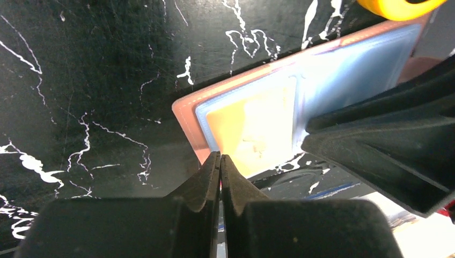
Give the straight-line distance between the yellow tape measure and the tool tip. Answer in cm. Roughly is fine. 12
